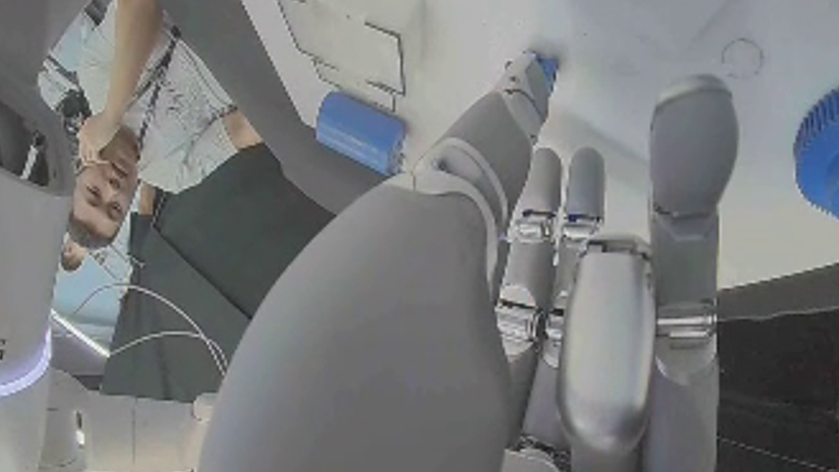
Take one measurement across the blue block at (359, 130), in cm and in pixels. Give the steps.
Real span ≈ 6.5 cm
Edges: (319, 110), (401, 151)
Span in the image = √((401 - 319)² + (151 - 110)²) = 92 px
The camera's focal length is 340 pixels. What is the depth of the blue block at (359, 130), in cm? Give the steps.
Depth = focal length · real span / span in the image = 340 · 6.5 / 92 = 24.0 cm
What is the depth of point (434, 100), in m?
0.205
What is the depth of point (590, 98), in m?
0.144
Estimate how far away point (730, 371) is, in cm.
71.2
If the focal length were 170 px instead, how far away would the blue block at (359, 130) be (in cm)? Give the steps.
Depth = focal length · real span / span in the image = 170 · 6.5 / 92 = 12.0 cm
